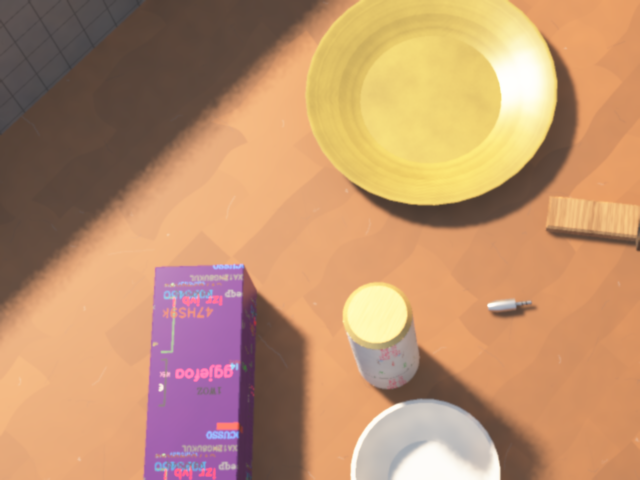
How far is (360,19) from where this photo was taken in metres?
1.208

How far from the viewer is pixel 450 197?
3.716 ft

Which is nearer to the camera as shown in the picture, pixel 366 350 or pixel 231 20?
pixel 366 350

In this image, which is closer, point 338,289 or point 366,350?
point 366,350

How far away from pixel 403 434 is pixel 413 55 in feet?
1.162

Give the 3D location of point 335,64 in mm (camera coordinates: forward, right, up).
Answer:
(1198, 14, 161)

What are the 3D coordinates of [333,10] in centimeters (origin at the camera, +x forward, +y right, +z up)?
(123.6, 1.3, 21.7)

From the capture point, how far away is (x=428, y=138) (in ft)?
3.856

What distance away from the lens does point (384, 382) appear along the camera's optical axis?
3.541 ft

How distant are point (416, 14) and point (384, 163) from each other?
151mm

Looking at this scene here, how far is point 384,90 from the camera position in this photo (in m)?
1.197

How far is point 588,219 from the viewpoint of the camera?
1124mm

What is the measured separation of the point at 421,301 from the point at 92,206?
1.029ft

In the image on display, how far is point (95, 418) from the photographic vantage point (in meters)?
1.124

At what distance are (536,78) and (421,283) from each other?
0.700 feet

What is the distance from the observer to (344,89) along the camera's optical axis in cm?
119.6

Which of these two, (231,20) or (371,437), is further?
(231,20)

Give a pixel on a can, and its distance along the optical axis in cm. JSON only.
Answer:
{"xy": [382, 334], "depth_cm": 98.2}
